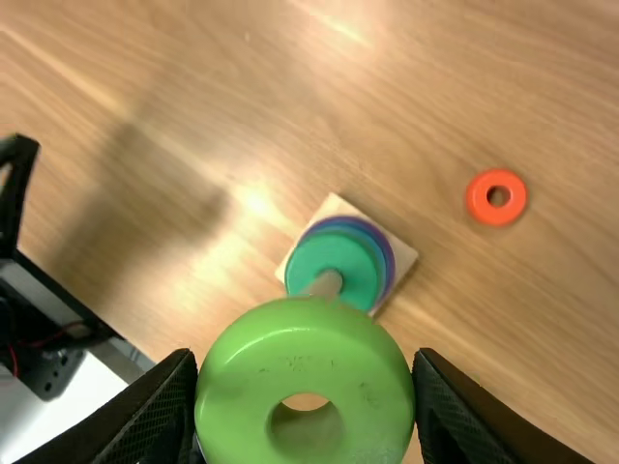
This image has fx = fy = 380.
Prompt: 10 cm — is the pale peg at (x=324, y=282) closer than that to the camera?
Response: no

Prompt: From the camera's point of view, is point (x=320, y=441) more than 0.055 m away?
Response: yes

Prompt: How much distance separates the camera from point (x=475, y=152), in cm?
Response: 29.6 cm, roughly.

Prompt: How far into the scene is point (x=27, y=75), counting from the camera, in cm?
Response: About 36.9 cm from the camera.

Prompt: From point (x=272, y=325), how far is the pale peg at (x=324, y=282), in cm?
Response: 11.6 cm or so.

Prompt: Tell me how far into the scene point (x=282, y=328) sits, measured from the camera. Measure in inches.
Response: It's roughly 3.2 in from the lens.

